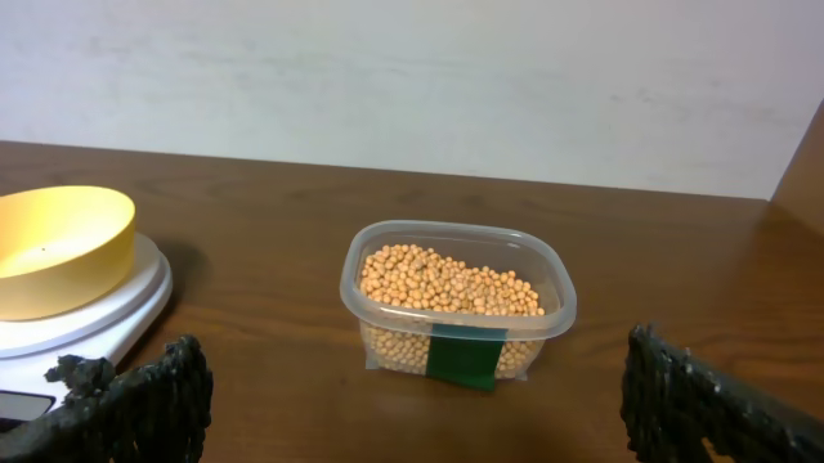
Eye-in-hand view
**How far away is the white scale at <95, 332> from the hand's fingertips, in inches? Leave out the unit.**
11

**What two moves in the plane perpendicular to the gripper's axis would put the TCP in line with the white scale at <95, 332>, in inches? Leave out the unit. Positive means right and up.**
-8, -4

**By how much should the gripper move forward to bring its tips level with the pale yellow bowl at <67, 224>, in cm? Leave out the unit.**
23

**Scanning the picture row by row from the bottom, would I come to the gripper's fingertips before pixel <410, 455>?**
no

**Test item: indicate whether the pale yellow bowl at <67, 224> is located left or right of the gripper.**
left

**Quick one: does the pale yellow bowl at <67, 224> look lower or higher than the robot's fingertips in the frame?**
higher

